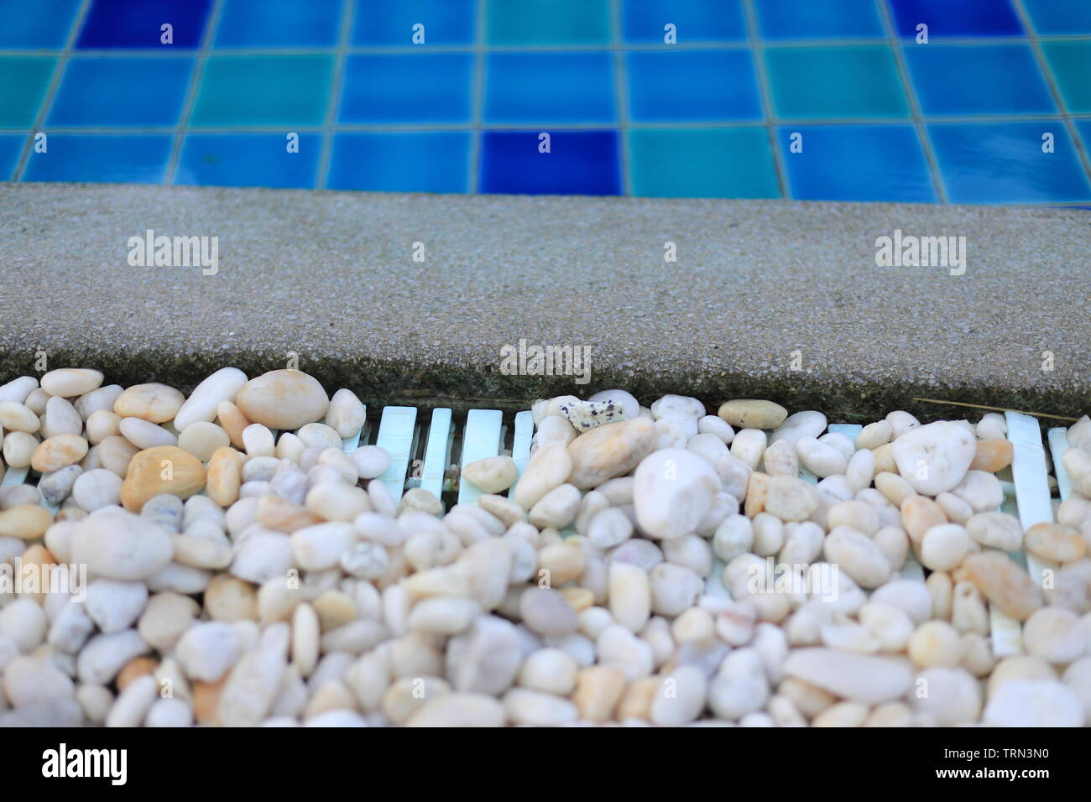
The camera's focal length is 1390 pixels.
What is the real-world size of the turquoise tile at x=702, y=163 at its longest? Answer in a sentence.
The span of the turquoise tile at x=702, y=163 along its longest direction is 10.1 centimetres.
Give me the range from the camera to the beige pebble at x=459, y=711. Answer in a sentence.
The scene depth at the beige pebble at x=459, y=711 is 58.0 centimetres.
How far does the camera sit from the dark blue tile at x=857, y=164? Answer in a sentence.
The depth of the dark blue tile at x=857, y=164 is 94.9 centimetres.
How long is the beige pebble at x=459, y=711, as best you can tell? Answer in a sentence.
The physical length of the beige pebble at x=459, y=711 comes to roughly 4.0 centimetres.
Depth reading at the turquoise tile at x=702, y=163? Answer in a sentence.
The scene depth at the turquoise tile at x=702, y=163 is 95.4 centimetres.
